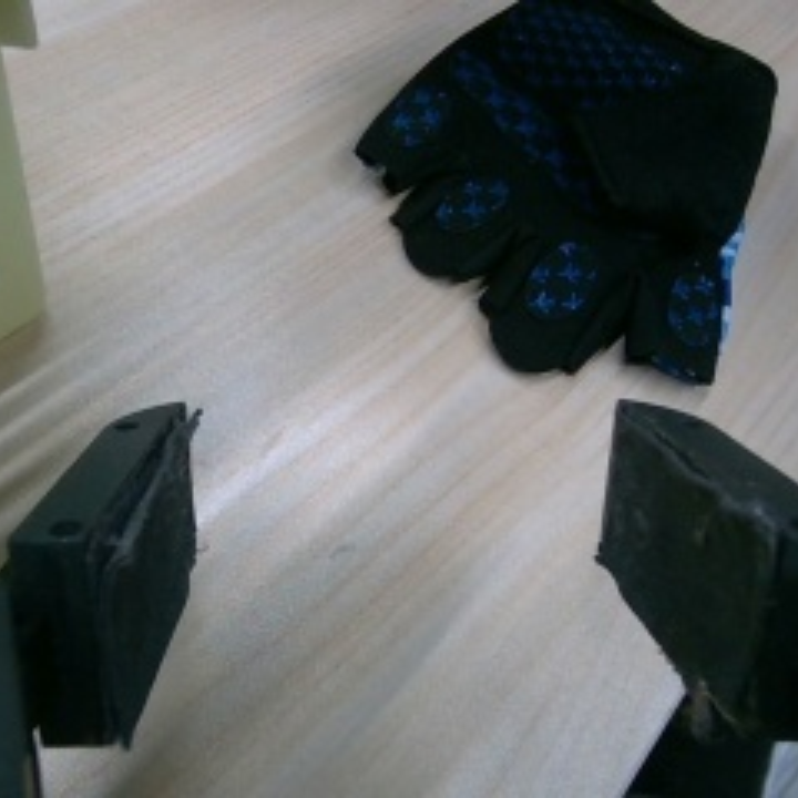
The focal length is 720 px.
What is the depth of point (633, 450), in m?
0.09
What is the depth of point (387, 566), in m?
0.12
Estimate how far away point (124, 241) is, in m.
0.14
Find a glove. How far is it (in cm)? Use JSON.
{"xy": [566, 141], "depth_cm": 17.0}
